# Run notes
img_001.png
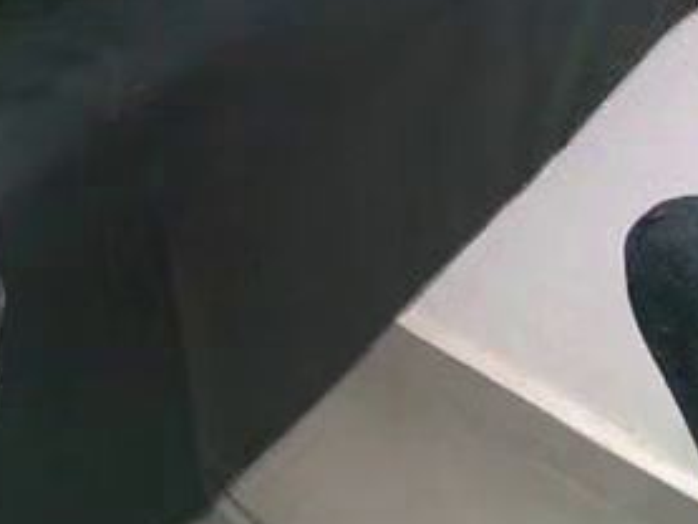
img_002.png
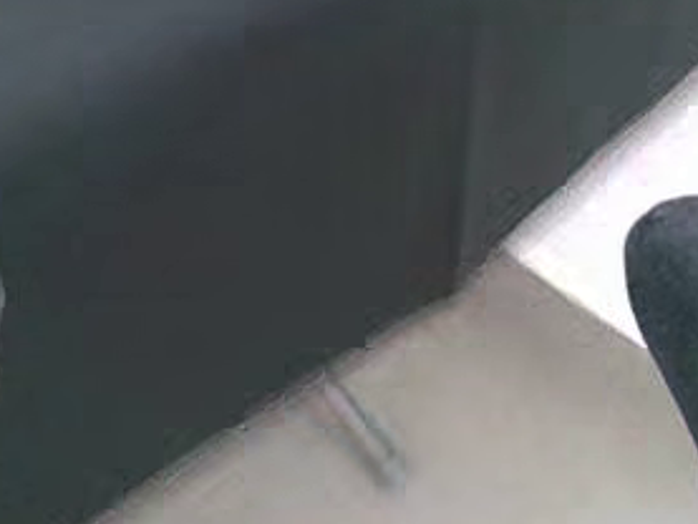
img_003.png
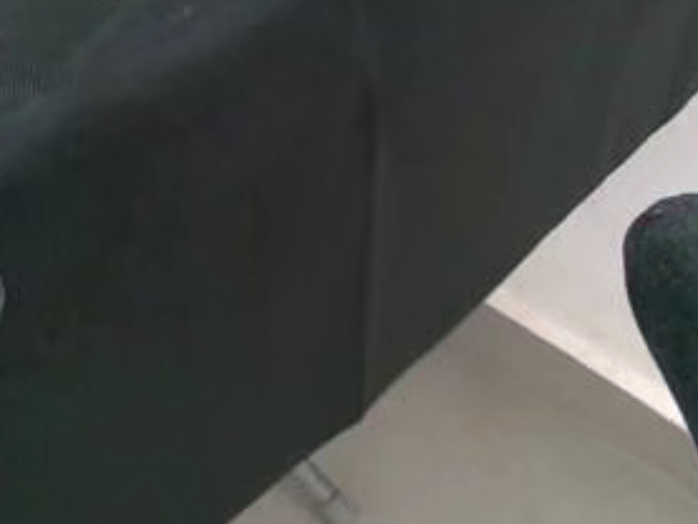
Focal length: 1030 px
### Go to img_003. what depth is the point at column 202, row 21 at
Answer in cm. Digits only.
17.2

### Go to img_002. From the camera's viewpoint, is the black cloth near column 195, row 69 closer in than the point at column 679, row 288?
no

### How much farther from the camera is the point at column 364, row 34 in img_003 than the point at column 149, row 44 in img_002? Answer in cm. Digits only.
2.6

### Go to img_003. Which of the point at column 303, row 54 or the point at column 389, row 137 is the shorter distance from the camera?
point at column 303, row 54

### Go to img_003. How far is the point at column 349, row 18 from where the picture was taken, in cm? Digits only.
19.1

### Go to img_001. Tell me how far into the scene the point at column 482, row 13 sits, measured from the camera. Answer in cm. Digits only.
29.0

